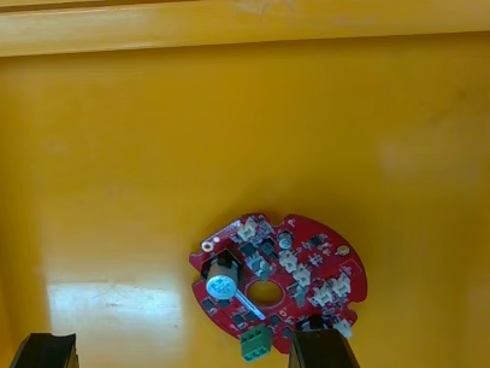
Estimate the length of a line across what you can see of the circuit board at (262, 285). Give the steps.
Real size ≈ 9.0 cm
Endpoints: (199, 303), (359, 259)
Size in pixels = √((359 - 199)² + (303 - 259)²) = 166 px
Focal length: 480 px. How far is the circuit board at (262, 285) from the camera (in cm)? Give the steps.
Distance from the camera = focal length × real size / size in pixels = 480 × 9.0 / 166 = 26.0 cm
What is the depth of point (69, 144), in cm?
24.4
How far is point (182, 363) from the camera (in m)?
0.28
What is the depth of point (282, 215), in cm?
25.1
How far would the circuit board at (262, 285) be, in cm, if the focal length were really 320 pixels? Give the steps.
Distance from the camera = focal length × real size / size in pixels = 320 × 9.0 / 166 = 17.3 cm
